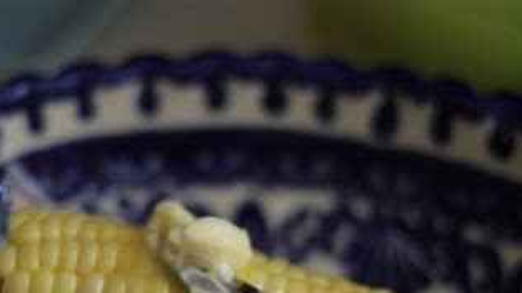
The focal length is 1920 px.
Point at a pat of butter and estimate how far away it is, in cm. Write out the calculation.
Pixel: (197, 240)
Edges: (149, 222), (250, 258)
Apparent size = sqrt((250 - 149)^2 + (258 - 222)^2) = 107 px
True size ≈ 2.7 cm
Depth = focal length * true size / apparent size = 1920 * 2.7 / 107 = 48.4 cm
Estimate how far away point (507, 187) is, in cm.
55.6
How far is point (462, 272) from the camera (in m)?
0.554
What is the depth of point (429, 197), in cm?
56.6
